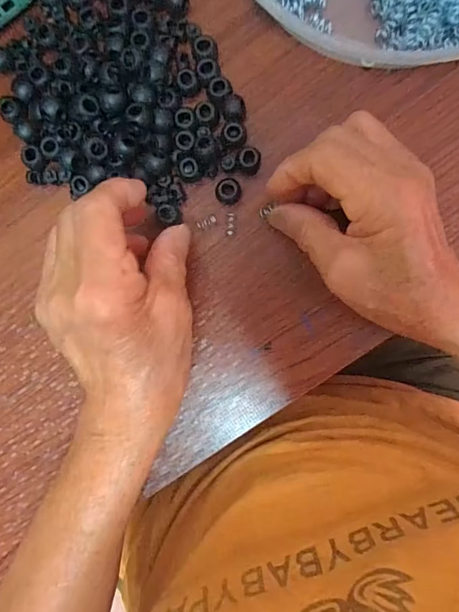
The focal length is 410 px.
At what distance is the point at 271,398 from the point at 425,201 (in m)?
0.14

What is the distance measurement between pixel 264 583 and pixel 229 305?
149mm

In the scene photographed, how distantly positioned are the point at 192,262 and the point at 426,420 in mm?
204

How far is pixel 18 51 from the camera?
25.5 centimetres

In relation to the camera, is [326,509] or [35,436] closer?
[326,509]

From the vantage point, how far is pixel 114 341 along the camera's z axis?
0.582 ft

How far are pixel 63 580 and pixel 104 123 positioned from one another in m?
0.25

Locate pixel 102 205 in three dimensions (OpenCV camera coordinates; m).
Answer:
(-0.055, -0.043, 0.178)

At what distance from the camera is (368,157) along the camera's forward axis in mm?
195

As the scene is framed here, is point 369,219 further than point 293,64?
No

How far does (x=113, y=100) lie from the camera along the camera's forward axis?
234 millimetres

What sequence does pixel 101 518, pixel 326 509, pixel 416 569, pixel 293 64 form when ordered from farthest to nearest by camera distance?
1. pixel 293 64
2. pixel 326 509
3. pixel 101 518
4. pixel 416 569

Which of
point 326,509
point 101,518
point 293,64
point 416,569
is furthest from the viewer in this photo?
point 293,64

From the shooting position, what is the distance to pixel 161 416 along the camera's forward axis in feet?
0.66

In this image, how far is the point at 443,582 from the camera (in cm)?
16.9

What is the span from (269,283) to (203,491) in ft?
0.49

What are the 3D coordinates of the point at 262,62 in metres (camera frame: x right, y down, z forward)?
(0.020, -0.151, 0.254)

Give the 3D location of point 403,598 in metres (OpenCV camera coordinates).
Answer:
(0.072, 0.120, 0.168)

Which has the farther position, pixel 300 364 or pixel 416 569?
pixel 300 364

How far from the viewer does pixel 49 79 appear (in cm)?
25.0

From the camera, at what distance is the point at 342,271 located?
0.20 m

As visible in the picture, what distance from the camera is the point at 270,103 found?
0.26 meters
